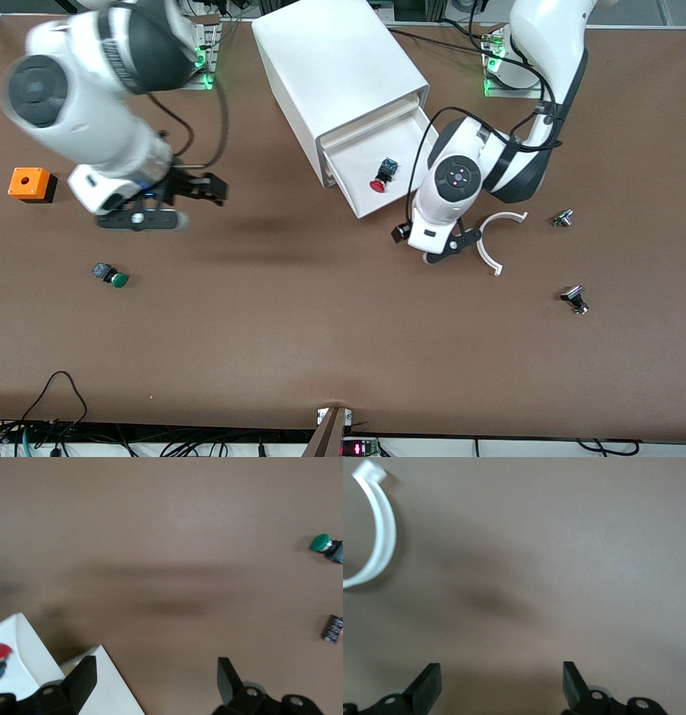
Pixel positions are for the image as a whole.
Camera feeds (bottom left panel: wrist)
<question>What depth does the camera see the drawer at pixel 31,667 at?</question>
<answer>approx. 38.4 cm</answer>
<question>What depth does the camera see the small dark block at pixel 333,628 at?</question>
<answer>approx. 47.0 cm</answer>
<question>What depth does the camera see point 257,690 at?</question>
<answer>approx. 10.5 cm</answer>
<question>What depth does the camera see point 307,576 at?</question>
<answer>approx. 47.0 cm</answer>
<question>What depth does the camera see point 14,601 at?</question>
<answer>approx. 56.4 cm</answer>
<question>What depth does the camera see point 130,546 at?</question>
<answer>approx. 49.8 cm</answer>
